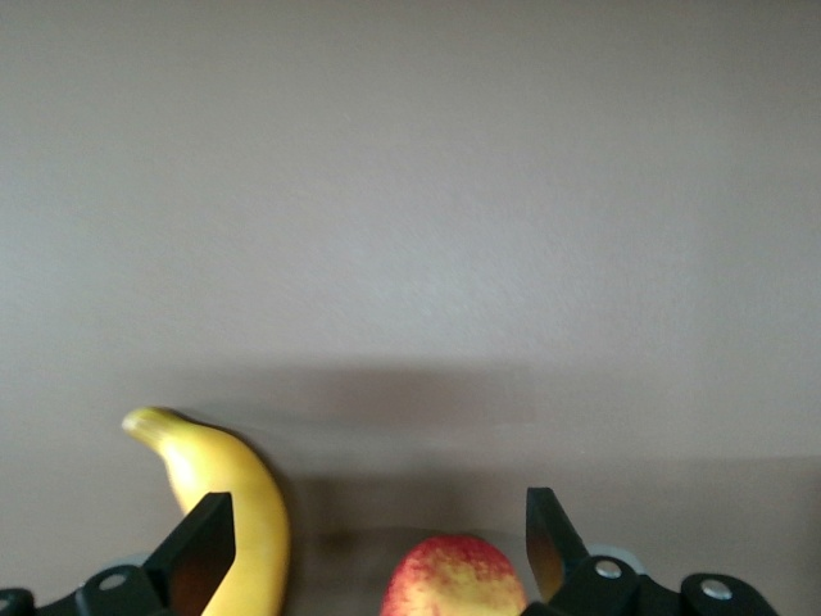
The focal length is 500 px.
**If you trim the photo inward from its left edge, which gets cut off first, the apple or the banana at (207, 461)?**
the banana

**Which of right or left would make the claim 'the banana isn't on the gripper's ___' a lie, judging by the camera view?**
left

